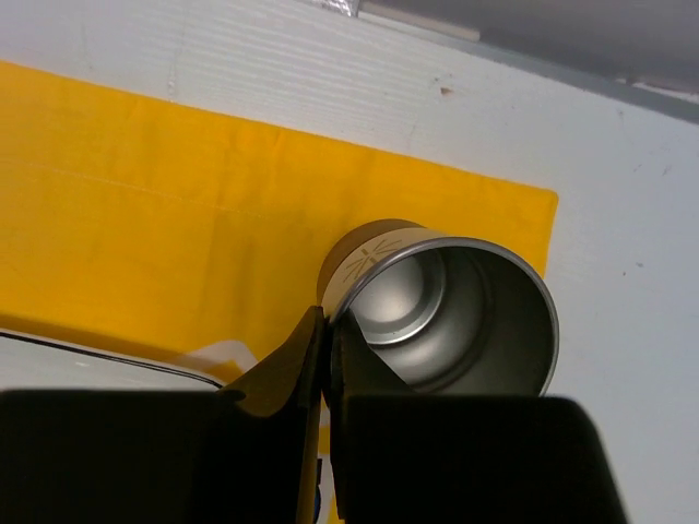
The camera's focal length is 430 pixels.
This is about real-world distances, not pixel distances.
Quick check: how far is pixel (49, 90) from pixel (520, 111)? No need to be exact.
Approximately 23cm.

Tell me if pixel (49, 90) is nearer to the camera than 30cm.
Yep.

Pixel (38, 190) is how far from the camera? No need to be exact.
Approximately 20cm.

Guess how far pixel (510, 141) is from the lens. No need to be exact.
Approximately 22cm.

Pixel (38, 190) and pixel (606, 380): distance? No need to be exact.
Approximately 31cm.

